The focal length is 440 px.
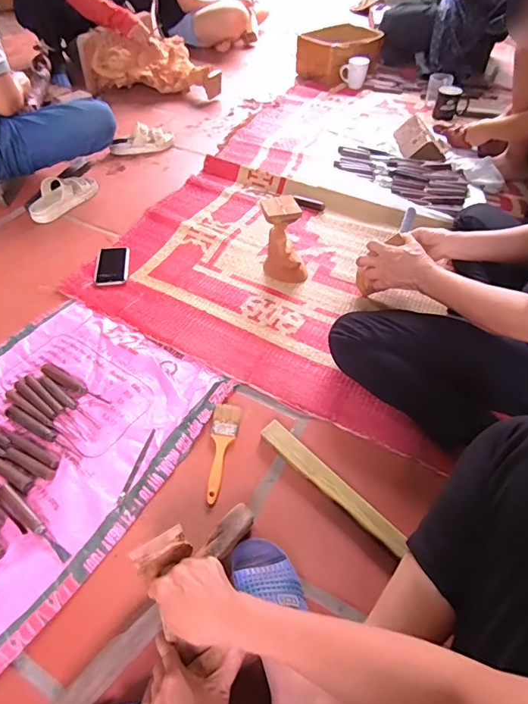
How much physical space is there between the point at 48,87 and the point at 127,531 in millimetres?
1646

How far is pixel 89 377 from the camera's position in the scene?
0.85 metres

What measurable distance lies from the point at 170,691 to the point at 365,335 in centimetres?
57.0

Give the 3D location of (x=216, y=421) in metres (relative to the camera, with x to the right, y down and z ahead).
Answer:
(-0.087, 0.124, 0.794)

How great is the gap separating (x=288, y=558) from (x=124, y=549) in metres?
0.24

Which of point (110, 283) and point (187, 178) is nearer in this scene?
point (110, 283)

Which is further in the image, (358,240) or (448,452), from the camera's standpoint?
(358,240)

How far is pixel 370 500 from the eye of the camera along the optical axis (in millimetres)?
713

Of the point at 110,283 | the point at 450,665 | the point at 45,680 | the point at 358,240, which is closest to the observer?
the point at 450,665

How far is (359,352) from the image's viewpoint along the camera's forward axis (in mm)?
793

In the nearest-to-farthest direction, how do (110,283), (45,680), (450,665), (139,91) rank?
1. (450,665)
2. (45,680)
3. (110,283)
4. (139,91)

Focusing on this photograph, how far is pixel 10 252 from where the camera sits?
1.11 metres

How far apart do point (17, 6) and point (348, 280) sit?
78.01 inches

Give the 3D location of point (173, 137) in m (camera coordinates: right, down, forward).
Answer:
(-0.321, -0.761, 1.528)

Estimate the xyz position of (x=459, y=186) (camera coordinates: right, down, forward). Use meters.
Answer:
(0.573, -0.489, 1.307)

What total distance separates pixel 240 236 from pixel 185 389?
528 mm

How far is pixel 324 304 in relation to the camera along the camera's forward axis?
1.01 m

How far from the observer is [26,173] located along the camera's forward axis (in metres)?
1.25

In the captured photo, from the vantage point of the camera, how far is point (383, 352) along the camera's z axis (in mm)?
775

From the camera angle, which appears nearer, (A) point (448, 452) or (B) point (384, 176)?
(A) point (448, 452)

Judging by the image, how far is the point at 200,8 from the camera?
212.4 centimetres

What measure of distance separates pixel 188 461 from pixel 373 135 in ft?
4.27

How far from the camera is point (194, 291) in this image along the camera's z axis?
40.33 inches
